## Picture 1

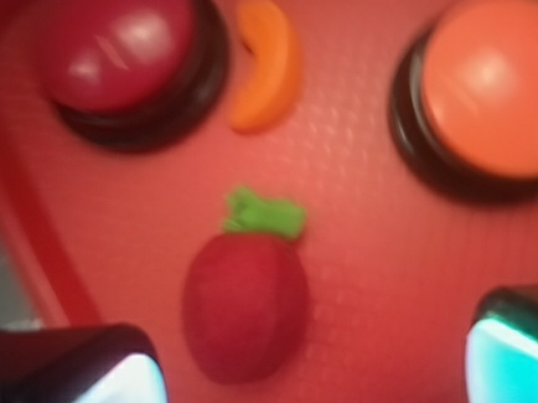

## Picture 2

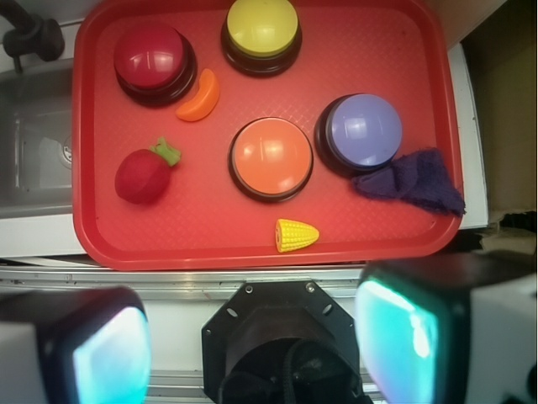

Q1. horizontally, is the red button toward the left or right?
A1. Left.

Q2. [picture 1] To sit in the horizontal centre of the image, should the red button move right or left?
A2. Left.

